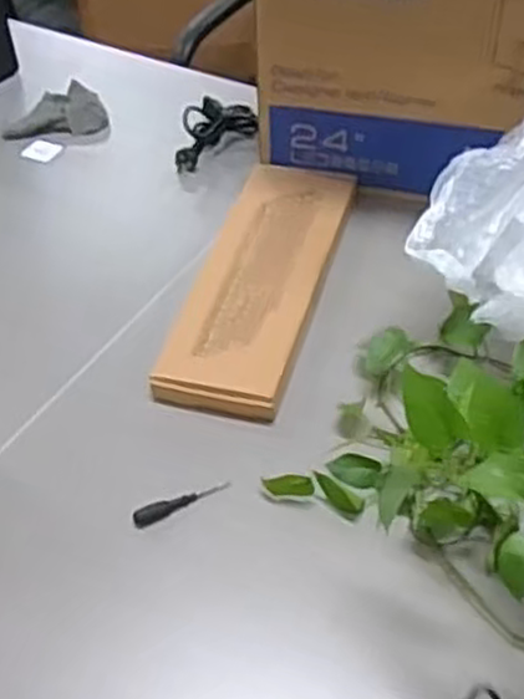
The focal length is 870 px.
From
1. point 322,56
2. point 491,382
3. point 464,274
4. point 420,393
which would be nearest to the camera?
point 420,393

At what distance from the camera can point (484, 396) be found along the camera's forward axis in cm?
72.6

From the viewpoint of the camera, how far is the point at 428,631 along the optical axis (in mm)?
826

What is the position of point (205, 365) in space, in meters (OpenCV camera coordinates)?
(-0.067, 0.019, 1.046)

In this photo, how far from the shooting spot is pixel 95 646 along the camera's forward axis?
868mm

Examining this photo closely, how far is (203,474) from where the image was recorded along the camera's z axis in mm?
951

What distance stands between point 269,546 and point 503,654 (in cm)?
25.8

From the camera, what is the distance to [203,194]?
1.380 metres

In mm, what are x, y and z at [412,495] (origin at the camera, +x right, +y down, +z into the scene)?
(158, 154, 912)

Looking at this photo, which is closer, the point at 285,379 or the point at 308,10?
the point at 285,379

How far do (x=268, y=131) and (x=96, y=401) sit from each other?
20.10 inches

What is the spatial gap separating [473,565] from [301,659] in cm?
20.1

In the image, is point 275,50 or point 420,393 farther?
point 275,50

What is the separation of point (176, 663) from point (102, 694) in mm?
81

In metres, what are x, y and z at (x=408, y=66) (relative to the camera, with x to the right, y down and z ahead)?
(0.190, -0.364, 1.206)

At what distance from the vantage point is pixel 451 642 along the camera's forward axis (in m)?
0.814

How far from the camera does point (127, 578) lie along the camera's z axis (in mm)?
897

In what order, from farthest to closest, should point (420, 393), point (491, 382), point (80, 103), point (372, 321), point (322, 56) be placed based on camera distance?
point (80, 103) → point (322, 56) → point (372, 321) → point (491, 382) → point (420, 393)

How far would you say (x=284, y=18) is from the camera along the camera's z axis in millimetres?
1193

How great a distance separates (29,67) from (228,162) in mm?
449

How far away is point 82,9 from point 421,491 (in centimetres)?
186.5

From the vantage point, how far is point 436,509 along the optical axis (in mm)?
888

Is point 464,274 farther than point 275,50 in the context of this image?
No
